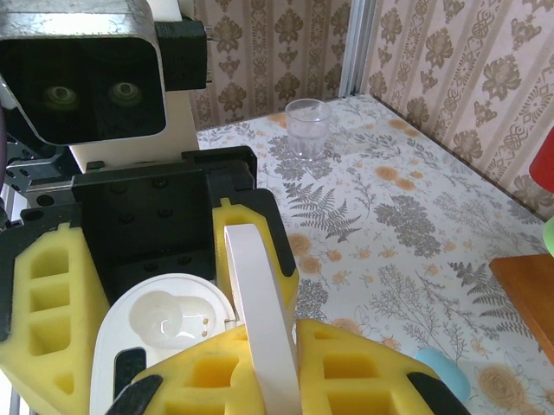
Give me the range from the camera to pixel column 250, row 382. Give it in cm. Reply in plain English.
I'd say 6.1 cm.
Q: distance between pixel column 309, row 111 and pixel column 162, row 98? Give it in cm. Reply in plain English.
Around 56.1 cm, point to point.
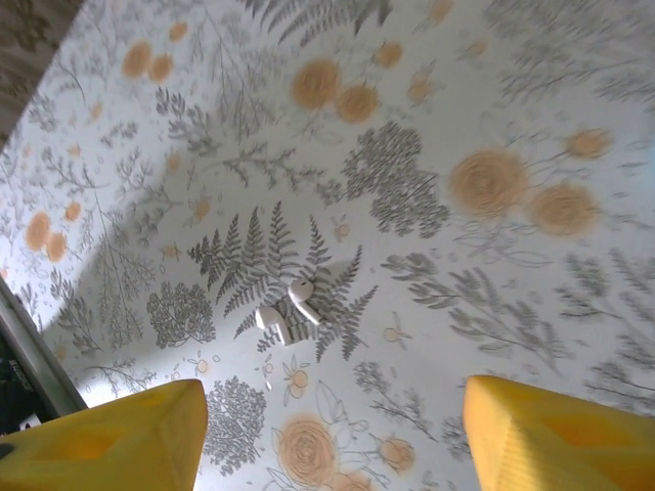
Give me the range from the camera to pixel column 452, row 94. Give it in cm. Reply in plain English.
I'd say 25.0 cm.
Q: distance between pixel column 264, row 314 and pixel column 231, row 134? Give it in cm. Reply in plain English.
Around 15.1 cm, point to point.
